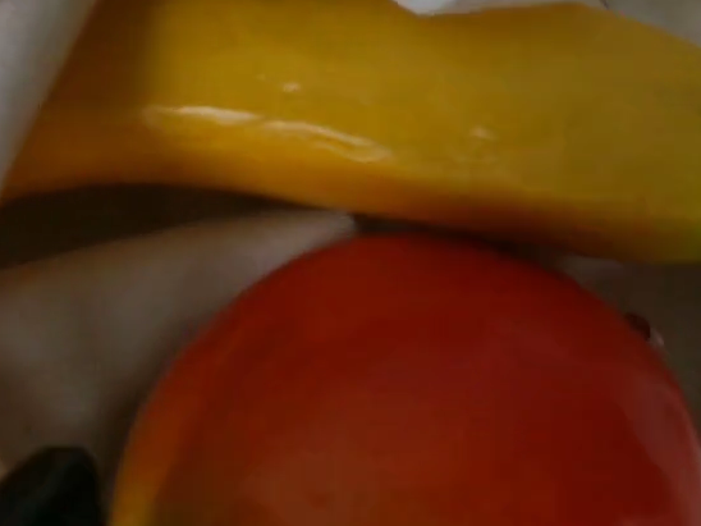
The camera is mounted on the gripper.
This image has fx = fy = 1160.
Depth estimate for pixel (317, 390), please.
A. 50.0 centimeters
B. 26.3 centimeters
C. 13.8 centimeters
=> C.
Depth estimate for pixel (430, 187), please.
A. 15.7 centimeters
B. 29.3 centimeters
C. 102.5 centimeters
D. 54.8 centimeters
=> A.
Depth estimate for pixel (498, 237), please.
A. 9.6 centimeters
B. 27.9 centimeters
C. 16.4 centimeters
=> C.
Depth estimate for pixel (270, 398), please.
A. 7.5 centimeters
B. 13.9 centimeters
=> B.
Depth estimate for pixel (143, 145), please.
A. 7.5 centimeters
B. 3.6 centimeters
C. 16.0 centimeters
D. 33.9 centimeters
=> C.
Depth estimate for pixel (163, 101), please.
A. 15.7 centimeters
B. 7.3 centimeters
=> A.
